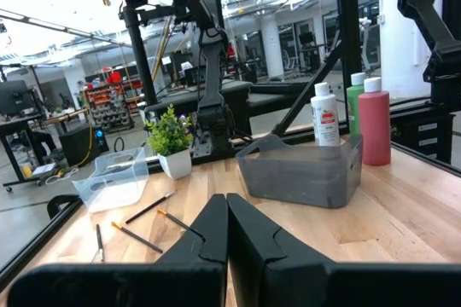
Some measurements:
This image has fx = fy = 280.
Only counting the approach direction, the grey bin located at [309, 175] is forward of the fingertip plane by 12.1 inches.
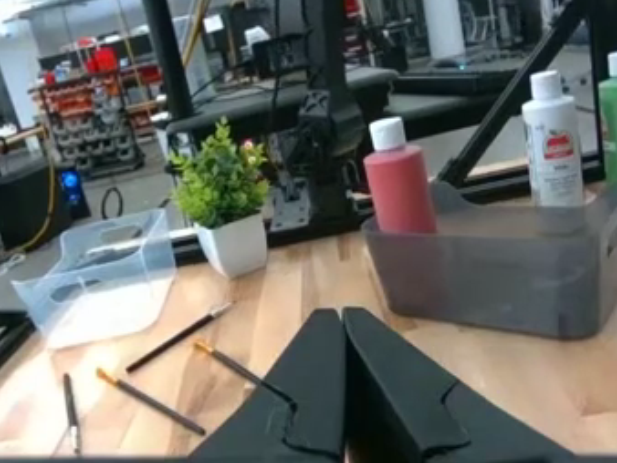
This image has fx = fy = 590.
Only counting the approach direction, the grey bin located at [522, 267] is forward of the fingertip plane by 12.0 inches.
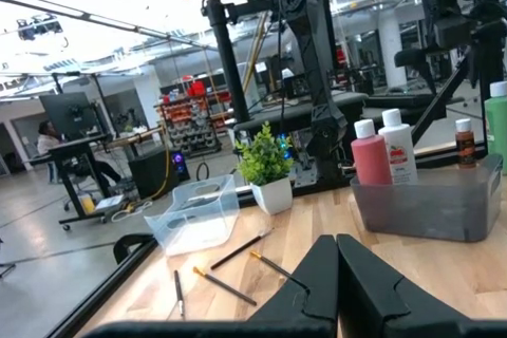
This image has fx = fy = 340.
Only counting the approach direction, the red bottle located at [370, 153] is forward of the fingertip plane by 15.5 inches.
